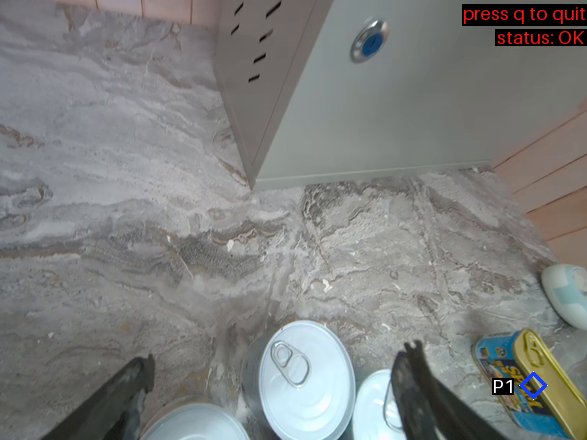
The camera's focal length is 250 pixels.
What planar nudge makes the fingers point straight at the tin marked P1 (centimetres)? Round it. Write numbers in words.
right: twenty-eight centimetres, down: seventeen centimetres
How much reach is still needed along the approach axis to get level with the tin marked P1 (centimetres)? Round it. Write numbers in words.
ten centimetres
